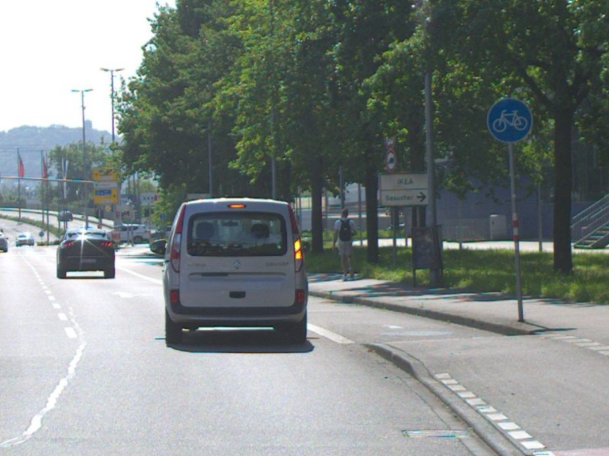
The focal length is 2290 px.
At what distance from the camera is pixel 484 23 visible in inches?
2117

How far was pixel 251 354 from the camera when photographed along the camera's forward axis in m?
25.6

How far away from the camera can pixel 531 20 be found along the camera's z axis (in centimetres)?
4696

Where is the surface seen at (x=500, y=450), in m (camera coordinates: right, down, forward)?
(1.30, 1.47, 15.23)

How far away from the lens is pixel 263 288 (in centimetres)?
2727

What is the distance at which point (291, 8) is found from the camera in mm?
77296

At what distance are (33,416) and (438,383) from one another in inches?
204

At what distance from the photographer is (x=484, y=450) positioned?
1521 cm

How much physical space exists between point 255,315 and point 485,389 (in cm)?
780

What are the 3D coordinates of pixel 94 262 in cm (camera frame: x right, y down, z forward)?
(-684, 112, 7442)

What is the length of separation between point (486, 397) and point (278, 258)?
333 inches

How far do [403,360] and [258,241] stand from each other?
136 inches

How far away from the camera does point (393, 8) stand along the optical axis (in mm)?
52534

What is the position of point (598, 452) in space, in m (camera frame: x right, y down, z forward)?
(1.85, 1.40, 14.53)

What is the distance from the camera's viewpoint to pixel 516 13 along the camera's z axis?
46766 millimetres

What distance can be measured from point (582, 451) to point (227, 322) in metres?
13.6

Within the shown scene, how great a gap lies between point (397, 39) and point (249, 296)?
88.7ft

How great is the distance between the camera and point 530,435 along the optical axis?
1585 centimetres
